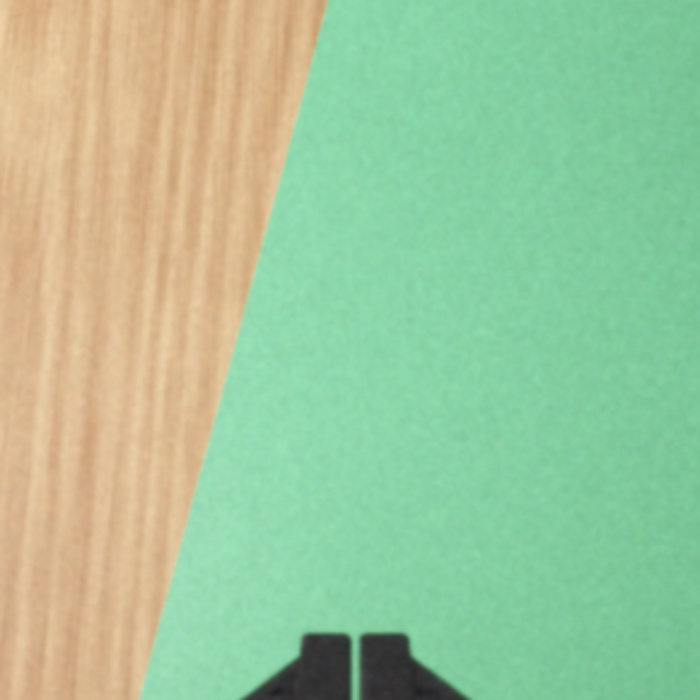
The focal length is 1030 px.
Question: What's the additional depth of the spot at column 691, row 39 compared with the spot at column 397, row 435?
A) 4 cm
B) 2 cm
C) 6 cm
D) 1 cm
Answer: A) 4 cm

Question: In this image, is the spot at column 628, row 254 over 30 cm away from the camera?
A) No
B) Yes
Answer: A) No

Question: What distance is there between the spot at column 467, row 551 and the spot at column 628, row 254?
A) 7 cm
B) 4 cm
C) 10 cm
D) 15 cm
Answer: A) 7 cm

